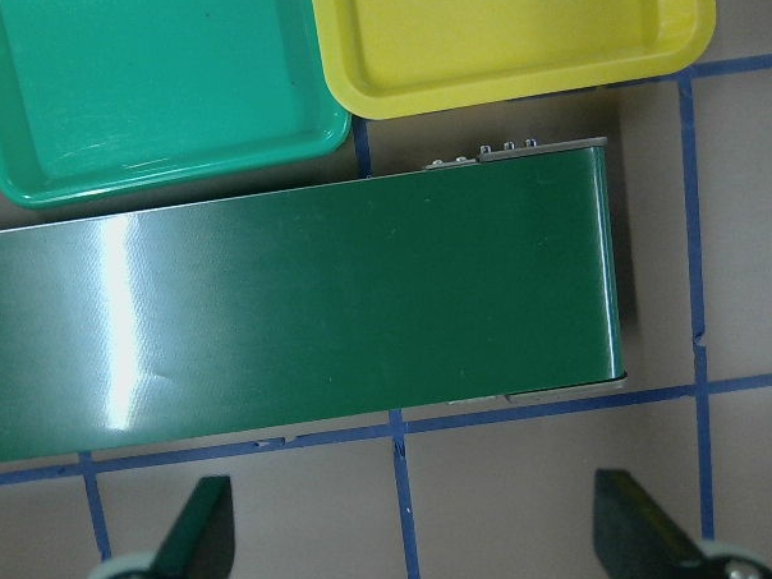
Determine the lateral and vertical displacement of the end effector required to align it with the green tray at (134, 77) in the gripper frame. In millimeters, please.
177 mm to the left and 166 mm up
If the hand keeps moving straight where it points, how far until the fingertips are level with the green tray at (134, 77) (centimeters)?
28.1 cm
